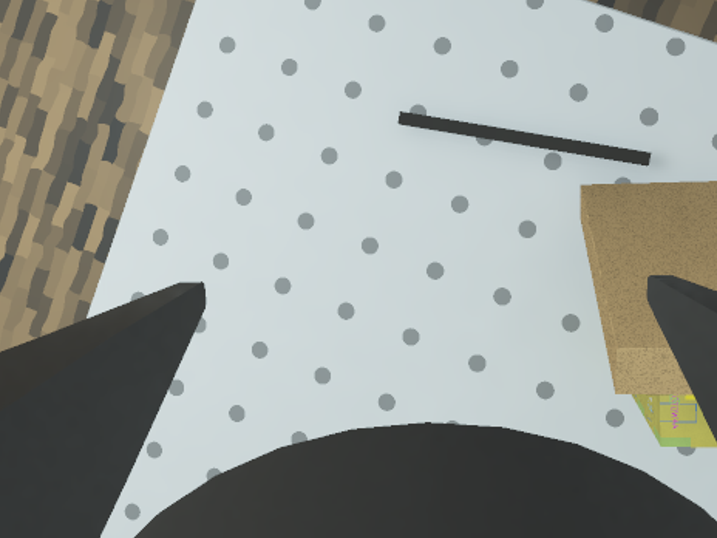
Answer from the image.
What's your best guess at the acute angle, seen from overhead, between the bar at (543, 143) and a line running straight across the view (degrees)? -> 10
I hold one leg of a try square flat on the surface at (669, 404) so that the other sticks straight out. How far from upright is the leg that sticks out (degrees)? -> 0
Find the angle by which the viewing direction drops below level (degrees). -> 77
